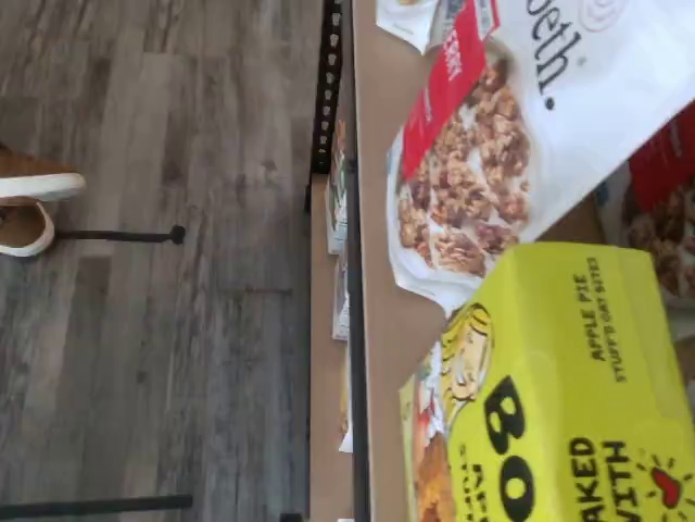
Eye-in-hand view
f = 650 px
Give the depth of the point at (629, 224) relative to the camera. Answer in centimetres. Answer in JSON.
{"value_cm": 37.0}
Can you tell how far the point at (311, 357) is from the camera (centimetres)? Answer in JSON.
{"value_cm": 105.3}
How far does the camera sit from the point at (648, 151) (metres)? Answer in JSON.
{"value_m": 0.362}
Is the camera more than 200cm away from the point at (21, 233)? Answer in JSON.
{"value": false}
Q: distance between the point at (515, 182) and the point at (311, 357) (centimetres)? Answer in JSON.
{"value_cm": 81.5}
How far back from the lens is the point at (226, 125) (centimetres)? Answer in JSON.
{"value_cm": 134.5}
